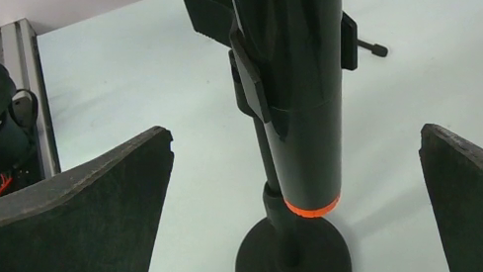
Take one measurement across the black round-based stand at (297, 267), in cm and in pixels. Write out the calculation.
Actual span ≈ 11.0 cm
Edges: (235, 267), (351, 267)
Span in the image = 351 - 235 = 116 px
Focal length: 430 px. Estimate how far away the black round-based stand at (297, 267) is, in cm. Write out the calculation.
Depth = focal length · actual span / span in the image = 430 · 11.0 / 116 = 40.8 cm
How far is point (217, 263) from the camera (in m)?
0.41
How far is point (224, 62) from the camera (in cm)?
61.3
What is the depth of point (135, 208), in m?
0.12
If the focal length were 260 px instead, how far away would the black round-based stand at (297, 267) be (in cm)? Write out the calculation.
Depth = focal length · actual span / span in the image = 260 · 11.0 / 116 = 24.7 cm
